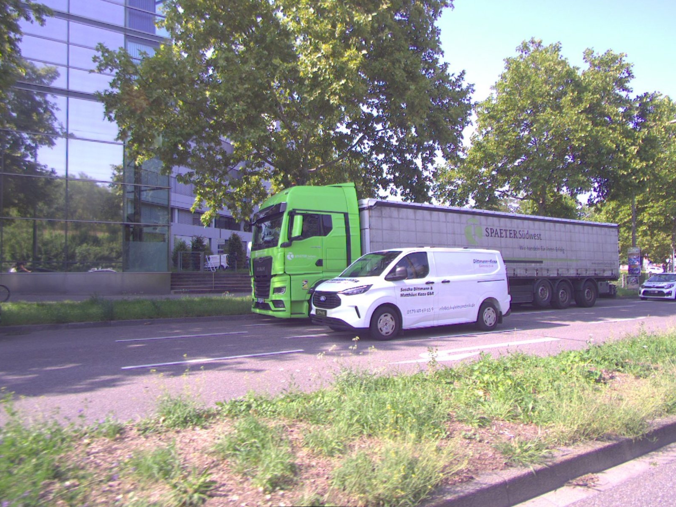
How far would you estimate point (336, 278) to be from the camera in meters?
9.54

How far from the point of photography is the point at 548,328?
10154 millimetres

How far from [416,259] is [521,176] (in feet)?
53.1

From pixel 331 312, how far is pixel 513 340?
365 centimetres

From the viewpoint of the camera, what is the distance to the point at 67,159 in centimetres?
1973

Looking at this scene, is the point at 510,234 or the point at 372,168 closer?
the point at 510,234

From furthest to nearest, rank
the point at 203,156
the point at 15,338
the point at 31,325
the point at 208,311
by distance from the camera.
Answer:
the point at 203,156 > the point at 208,311 > the point at 31,325 > the point at 15,338

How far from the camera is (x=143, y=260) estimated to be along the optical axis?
21476 mm

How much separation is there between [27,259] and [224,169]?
10729mm

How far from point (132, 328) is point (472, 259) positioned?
8489 millimetres

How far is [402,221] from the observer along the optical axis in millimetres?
12845

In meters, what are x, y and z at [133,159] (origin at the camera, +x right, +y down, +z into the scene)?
(-7.87, -3.49, 15.66)

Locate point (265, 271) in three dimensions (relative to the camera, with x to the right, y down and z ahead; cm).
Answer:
(-195, 47, 1115)

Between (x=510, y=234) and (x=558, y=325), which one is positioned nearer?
(x=558, y=325)

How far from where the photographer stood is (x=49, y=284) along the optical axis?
759 inches

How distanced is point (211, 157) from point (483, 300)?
10.3 m

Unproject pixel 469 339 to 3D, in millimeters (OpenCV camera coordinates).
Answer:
(2558, 1626, 8270)

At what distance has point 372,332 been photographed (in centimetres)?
908

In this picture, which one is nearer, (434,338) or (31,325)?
(434,338)

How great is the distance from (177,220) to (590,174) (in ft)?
129

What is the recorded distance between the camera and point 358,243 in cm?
1229

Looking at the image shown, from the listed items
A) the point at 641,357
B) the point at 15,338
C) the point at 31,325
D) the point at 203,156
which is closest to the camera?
the point at 641,357

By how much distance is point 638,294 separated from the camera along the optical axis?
23.5 metres
